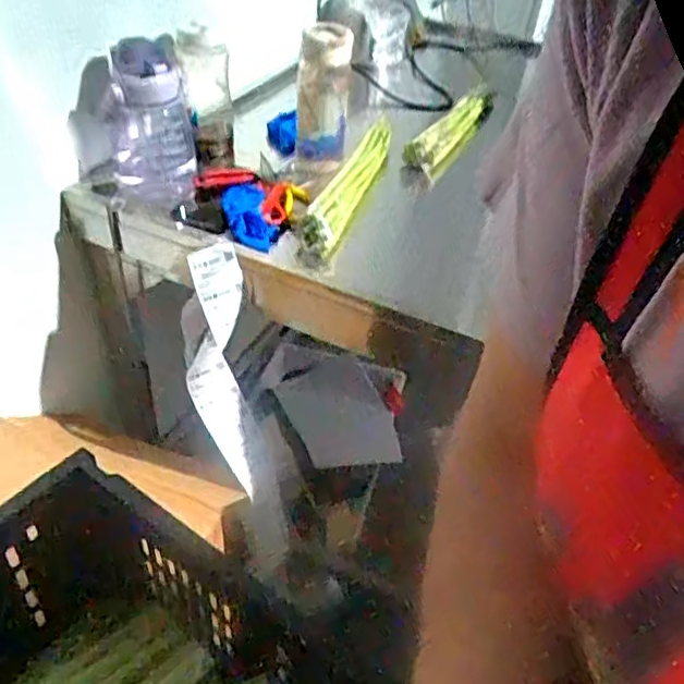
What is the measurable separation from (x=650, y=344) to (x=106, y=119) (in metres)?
0.789

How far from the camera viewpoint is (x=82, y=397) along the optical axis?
3.977 feet

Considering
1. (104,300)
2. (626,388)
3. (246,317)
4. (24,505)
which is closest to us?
(626,388)

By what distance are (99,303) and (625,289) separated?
93.8 centimetres

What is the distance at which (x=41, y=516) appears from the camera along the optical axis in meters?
0.535

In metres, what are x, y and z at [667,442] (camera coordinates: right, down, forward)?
(0.111, 0.035, 0.229)

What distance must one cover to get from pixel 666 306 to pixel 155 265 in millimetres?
767

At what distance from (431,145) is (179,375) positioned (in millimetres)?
668

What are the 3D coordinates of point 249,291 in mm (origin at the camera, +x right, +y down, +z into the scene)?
(-115, -63, 832)

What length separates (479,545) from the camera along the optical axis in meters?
0.429

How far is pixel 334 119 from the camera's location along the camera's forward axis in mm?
1013

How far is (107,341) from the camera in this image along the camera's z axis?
3.743 ft

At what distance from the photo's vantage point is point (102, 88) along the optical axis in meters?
0.836

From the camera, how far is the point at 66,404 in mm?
1203

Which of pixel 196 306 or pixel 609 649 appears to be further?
pixel 196 306

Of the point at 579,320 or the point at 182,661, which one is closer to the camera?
the point at 579,320

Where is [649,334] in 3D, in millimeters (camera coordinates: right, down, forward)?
(108, -2, 233)

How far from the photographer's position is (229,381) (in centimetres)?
84.7

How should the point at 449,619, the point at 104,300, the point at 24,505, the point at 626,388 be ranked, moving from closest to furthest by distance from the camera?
the point at 626,388, the point at 449,619, the point at 24,505, the point at 104,300

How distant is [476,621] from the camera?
415mm

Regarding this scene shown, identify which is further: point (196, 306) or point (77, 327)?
point (77, 327)

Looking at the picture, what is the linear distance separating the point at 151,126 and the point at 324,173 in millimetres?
267

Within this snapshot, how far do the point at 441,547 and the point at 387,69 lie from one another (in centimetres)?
117.6
